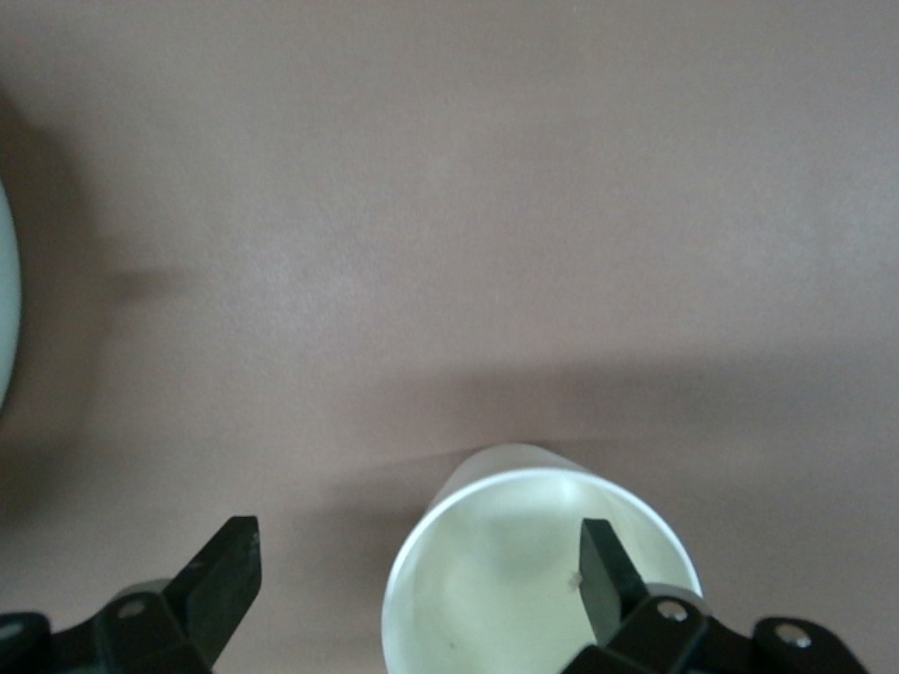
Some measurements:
> What's the sideways correction so the jaws line up with the cup near (x=482, y=597)?
Options: right: 2.1 centimeters | left: 2.1 centimeters
right: 2.1 centimeters
> What is the depth gap between the gripper fingertips and the cup near (x=482, y=597), along the approach direction only?
Options: 3.4 centimeters | 5.5 centimeters | 2.1 centimeters
3.4 centimeters
